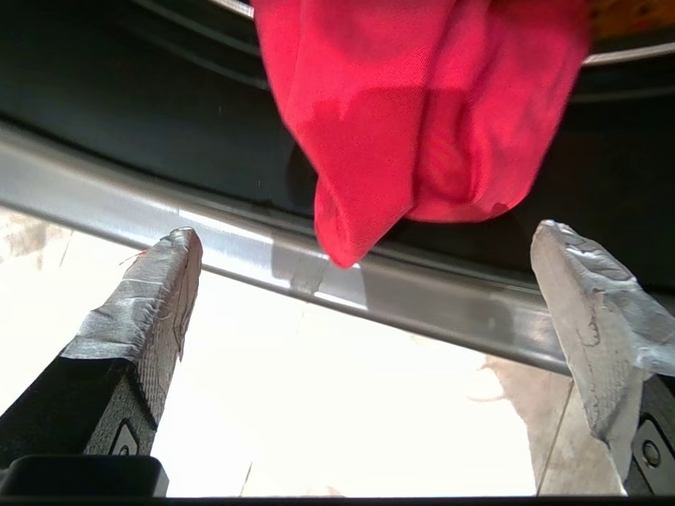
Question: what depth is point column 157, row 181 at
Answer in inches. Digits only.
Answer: 10.1

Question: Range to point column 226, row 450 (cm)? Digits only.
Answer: 57.1

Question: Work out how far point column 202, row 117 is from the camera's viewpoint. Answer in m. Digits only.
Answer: 0.226

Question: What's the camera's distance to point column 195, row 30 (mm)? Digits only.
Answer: 211

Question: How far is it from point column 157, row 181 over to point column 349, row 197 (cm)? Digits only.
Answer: 15.3

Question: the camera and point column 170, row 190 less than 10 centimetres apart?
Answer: no

